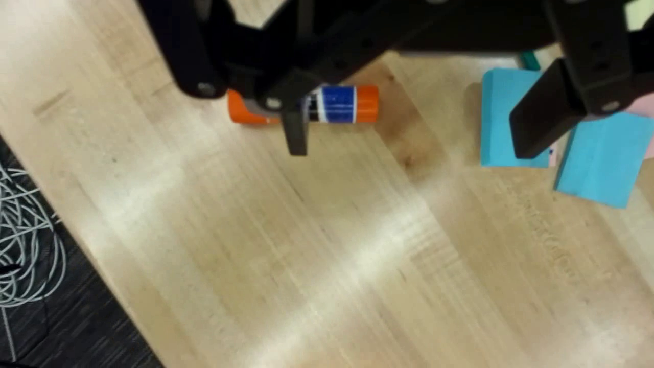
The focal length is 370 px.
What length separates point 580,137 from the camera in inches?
8.98

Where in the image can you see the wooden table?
(256, 245)

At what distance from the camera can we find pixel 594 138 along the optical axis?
0.747 ft

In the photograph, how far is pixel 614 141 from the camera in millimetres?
227

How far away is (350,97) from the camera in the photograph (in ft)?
0.707

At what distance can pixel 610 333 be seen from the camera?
23.5cm

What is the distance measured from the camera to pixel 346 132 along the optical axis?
0.236 m

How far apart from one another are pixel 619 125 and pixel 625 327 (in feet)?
0.414

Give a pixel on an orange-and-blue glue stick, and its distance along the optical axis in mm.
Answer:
(340, 104), 215 mm

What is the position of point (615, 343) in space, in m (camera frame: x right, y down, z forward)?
(0.180, 0.099, 0.236)

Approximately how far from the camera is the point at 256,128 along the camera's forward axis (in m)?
0.238

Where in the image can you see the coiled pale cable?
(23, 245)

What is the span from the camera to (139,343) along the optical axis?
3.236 feet

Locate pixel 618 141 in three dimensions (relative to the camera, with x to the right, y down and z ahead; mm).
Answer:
(175, -27, 227)
